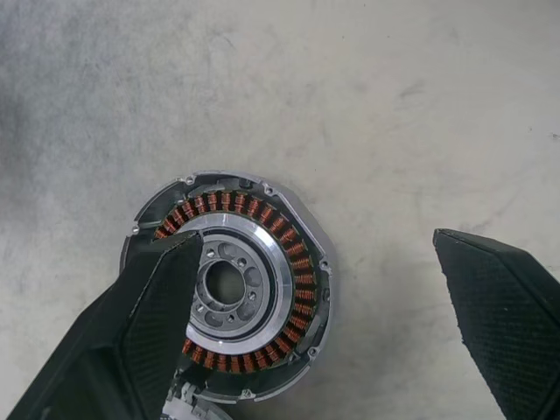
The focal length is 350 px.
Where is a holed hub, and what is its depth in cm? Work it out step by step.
Location: (229, 283)
Endpoints: (223, 340), (242, 241)
Apparent size = sqrt((242 - 223)^2 + (340 - 241)^2) = 101 px
Actual size ≈ 4.2 cm
Distance from the camera = focal length * actual size / apparent size = 350 * 4.2 / 101 = 14.6 cm
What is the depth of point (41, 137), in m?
0.18
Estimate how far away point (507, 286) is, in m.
0.07
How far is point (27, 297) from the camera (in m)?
0.19
